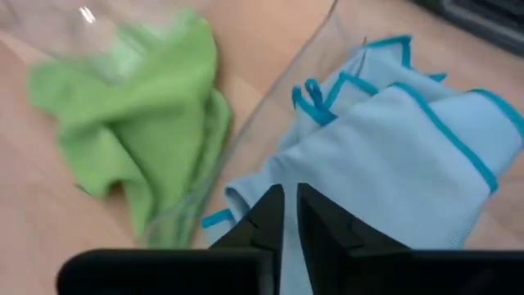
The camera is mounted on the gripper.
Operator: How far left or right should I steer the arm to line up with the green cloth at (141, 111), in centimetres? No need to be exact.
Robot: Roughly 12 cm to the left.
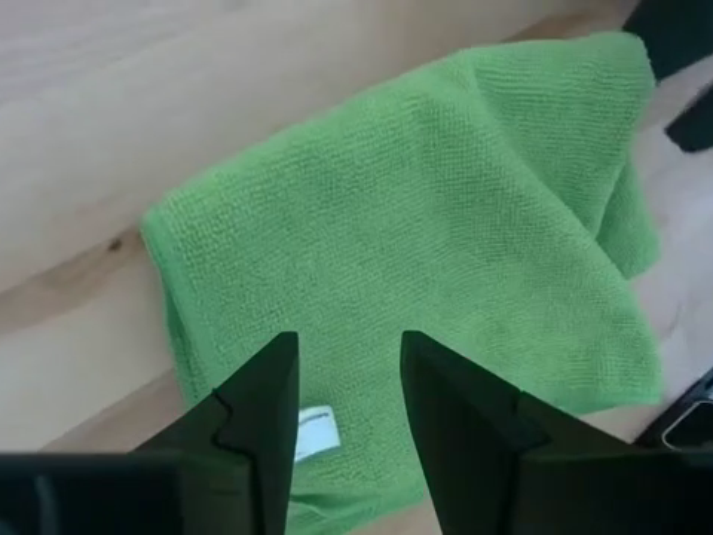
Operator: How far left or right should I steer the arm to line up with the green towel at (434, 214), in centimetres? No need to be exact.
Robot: Roughly 3 cm to the right.
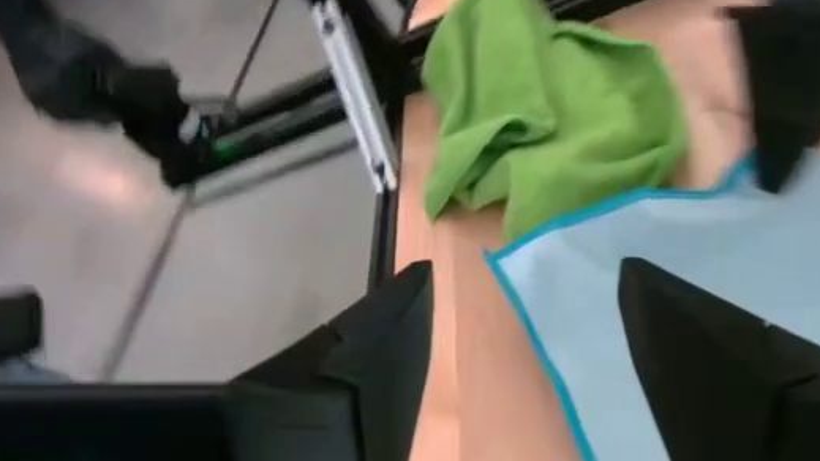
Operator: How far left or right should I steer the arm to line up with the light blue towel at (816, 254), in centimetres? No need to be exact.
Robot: Roughly 15 cm to the right.
